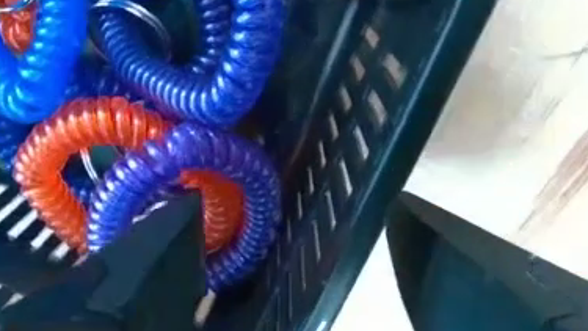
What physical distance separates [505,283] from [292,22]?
0.247ft

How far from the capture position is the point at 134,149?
0.102 meters

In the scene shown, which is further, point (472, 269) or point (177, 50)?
point (177, 50)

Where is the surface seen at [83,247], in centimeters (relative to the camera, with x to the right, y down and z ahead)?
(-5.2, 2.0, 12.3)

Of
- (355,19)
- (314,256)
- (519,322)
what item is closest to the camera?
(519,322)

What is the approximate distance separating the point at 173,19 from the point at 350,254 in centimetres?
7.2

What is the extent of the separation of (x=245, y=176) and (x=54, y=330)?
0.064 m

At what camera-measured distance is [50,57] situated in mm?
99

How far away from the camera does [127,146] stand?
0.104m

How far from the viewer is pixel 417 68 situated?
0.070 m

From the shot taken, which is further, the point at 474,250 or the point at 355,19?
the point at 355,19

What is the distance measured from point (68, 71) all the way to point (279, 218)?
56mm

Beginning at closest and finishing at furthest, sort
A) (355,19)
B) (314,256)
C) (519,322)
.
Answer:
1. (519,322)
2. (314,256)
3. (355,19)

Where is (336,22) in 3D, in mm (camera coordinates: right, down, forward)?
(10, -33, 118)

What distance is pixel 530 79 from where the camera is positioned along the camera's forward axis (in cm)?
11.9

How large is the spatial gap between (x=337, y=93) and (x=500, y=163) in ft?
0.144

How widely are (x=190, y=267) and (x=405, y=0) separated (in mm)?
61

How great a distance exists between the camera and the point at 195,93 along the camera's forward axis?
0.313ft

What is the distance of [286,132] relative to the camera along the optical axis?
129mm

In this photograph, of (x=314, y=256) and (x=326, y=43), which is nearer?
(x=314, y=256)

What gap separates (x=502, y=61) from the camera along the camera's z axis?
0.118 m

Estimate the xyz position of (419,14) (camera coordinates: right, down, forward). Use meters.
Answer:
(0.019, -0.023, 0.078)

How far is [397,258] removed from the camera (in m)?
0.101
